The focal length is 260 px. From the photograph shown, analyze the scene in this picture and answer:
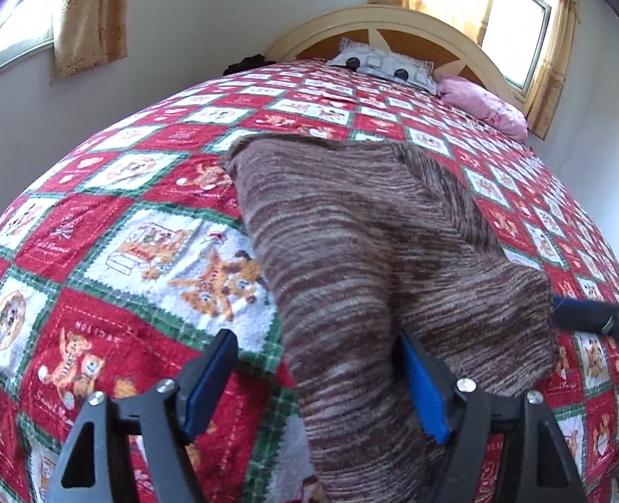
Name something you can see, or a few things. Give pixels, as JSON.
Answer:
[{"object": "cream arched headboard", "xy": [390, 25]}]

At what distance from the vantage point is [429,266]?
0.432 feet

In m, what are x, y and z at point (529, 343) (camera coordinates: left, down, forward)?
(-0.138, 0.055, 0.112)

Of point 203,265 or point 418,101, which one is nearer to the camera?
point 203,265

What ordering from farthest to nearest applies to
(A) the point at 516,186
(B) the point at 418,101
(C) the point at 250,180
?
(B) the point at 418,101 > (A) the point at 516,186 > (C) the point at 250,180

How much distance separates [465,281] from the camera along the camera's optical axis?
129 mm

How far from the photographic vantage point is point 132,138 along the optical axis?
10.14 inches

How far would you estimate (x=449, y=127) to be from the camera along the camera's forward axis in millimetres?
604

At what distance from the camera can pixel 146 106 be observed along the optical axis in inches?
42.13

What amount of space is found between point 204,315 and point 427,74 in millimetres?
1630

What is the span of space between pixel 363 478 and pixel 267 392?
57 millimetres

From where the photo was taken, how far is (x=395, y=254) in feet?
0.416

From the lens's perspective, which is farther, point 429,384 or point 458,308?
point 458,308

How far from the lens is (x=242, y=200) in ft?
0.454

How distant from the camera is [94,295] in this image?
111 mm

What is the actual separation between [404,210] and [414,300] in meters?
0.057

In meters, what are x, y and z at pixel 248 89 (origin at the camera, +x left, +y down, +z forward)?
(0.130, -0.343, 0.466)

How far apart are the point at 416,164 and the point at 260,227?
0.164 meters
